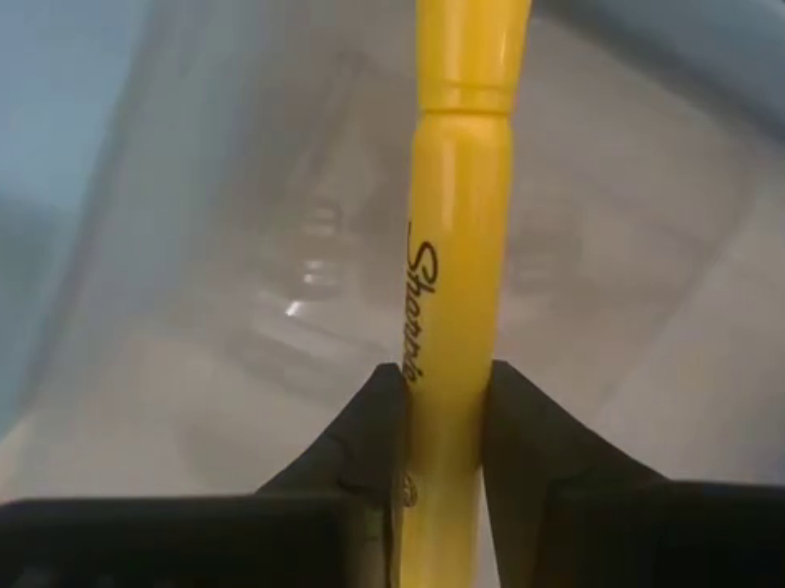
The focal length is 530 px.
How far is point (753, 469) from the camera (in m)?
0.17
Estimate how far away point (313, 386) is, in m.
0.17
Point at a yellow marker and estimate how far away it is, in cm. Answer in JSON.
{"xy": [471, 30], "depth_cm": 7.8}
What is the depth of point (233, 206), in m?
0.15
